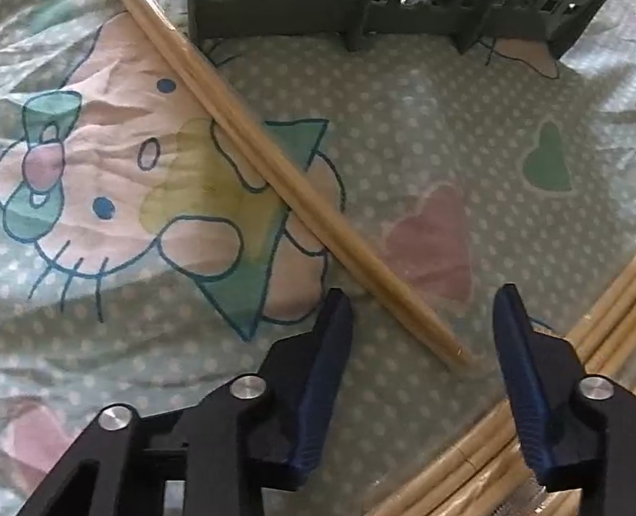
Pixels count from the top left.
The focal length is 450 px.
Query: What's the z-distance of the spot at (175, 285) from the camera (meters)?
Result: I'd estimate 0.117 meters.
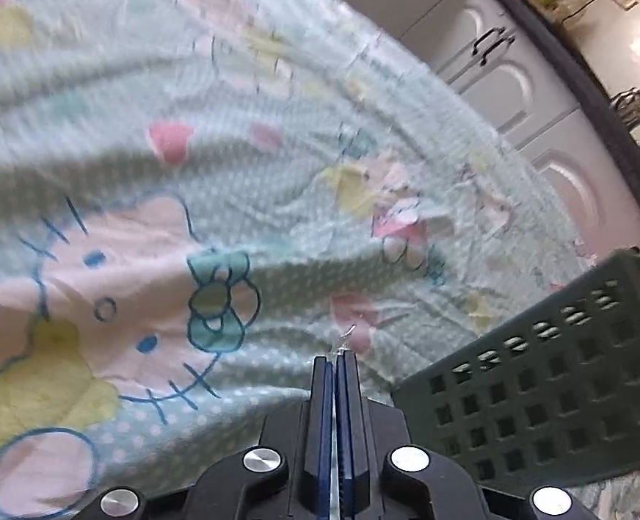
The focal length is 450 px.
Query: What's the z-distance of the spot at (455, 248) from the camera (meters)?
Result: I'd estimate 0.308 meters.
